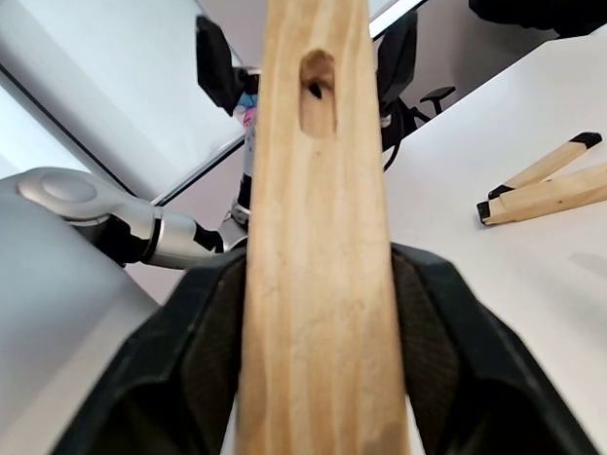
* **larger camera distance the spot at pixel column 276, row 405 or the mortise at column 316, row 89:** The mortise at column 316, row 89.
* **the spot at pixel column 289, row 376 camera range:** 7cm.
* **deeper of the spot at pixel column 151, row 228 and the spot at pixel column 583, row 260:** The spot at pixel column 151, row 228.
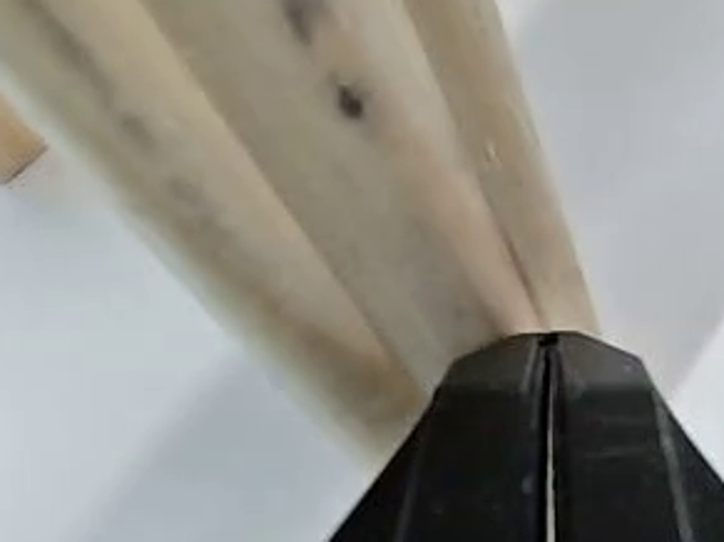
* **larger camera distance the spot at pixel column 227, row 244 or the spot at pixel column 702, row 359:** The spot at pixel column 702, row 359.
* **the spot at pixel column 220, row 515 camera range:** 15cm.
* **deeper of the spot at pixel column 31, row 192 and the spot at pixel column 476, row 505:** The spot at pixel column 31, row 192.
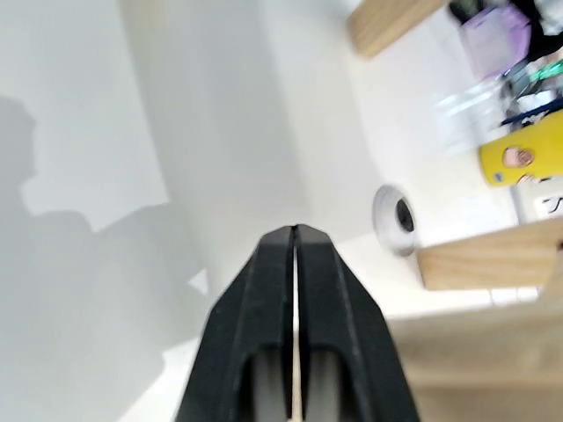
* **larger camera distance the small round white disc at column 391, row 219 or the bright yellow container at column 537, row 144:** The bright yellow container.
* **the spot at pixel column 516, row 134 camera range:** 37cm.
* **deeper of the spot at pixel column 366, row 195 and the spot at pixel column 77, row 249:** The spot at pixel column 366, row 195.
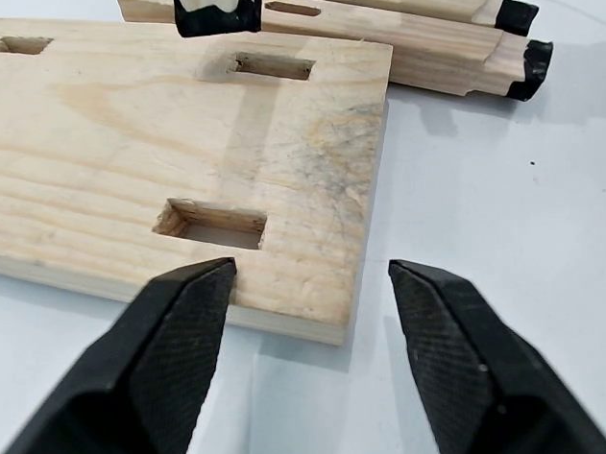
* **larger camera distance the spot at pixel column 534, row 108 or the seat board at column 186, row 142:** The spot at pixel column 534, row 108.
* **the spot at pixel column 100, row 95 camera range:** 14cm.
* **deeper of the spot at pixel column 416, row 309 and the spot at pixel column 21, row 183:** The spot at pixel column 21, row 183.
